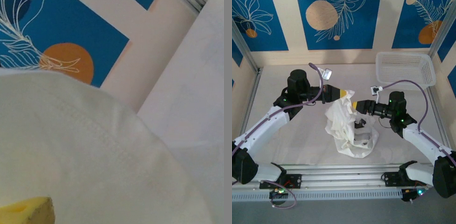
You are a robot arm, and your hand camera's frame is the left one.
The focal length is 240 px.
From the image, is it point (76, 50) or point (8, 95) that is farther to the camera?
point (76, 50)

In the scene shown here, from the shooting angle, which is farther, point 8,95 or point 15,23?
point 15,23

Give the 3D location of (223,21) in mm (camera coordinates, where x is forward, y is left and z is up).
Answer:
(585, -279, 226)

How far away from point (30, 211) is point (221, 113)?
1.357 ft

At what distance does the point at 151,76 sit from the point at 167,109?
0.751 ft

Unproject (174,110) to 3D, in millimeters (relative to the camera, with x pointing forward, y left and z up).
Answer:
(566, -151, 4)

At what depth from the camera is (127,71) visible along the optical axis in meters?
0.778

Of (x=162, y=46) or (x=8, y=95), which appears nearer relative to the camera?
(x=8, y=95)

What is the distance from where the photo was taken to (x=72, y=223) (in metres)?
0.121

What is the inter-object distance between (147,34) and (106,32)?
0.135 meters

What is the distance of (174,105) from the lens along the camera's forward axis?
58.2cm

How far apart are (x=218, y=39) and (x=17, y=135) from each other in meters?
0.570

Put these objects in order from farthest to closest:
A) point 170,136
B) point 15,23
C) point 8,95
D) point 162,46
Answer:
point 162,46, point 15,23, point 170,136, point 8,95

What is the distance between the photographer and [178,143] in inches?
19.20

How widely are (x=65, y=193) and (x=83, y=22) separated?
26.61 inches

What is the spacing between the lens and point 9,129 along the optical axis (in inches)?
4.54

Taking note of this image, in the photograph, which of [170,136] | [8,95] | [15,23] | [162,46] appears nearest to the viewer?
[8,95]

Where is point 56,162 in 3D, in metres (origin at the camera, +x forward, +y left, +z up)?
(0.117, 0.026, -0.024)

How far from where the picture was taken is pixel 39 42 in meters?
0.701

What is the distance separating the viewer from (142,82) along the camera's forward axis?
0.796 metres

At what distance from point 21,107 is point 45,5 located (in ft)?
2.175

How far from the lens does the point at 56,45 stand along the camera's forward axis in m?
0.713

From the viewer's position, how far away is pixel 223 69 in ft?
1.606
